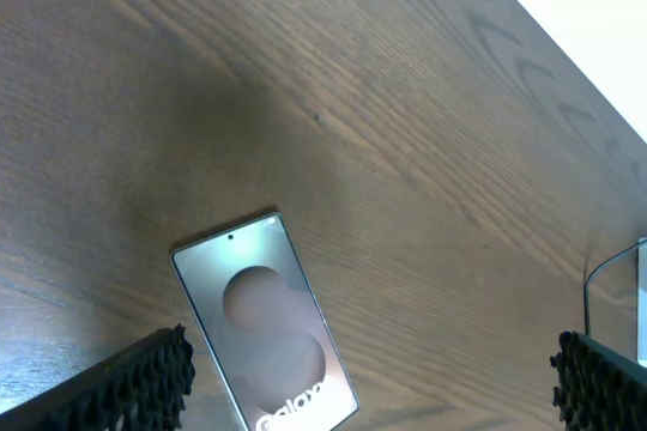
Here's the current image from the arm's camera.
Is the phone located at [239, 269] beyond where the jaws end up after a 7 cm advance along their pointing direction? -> Yes.
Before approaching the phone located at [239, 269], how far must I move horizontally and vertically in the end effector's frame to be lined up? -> Move the gripper 9.5 cm to the left and 7.5 cm down.
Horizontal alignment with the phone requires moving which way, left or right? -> Left, as far as I can tell.
